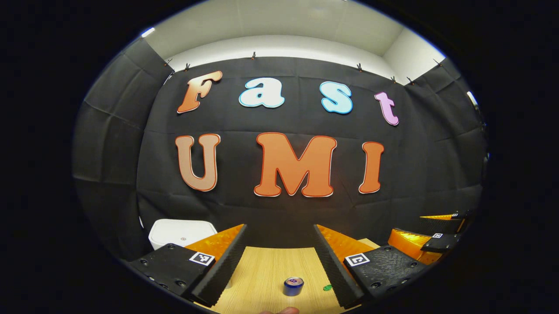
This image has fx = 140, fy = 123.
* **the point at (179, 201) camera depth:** 25.3in
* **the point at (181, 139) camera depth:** 26.1in
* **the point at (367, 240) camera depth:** 25.3in
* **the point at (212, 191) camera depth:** 25.6in
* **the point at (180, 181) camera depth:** 26.1in
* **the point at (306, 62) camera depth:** 27.9in
